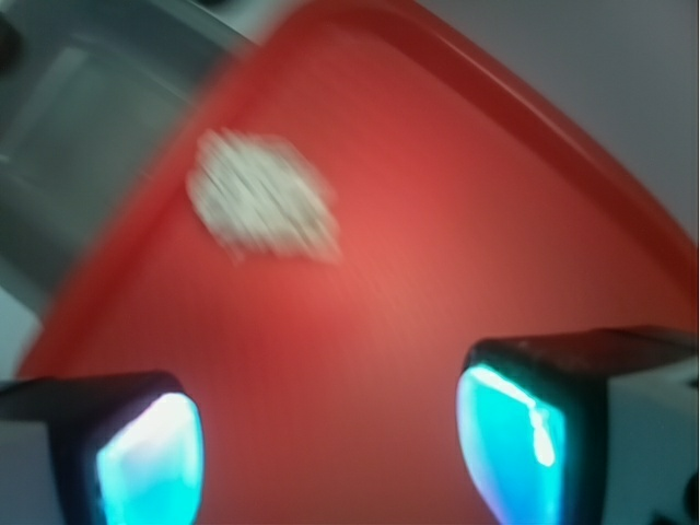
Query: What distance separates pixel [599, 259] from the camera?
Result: It's about 0.198 m away.
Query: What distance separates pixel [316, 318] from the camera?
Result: It's about 0.184 m away.
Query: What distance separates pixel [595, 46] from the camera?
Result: It's about 0.197 m away.
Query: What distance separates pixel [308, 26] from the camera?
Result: It's about 0.192 m away.
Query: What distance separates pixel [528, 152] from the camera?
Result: It's about 0.200 m away.
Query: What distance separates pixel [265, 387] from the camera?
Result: It's about 0.179 m away.
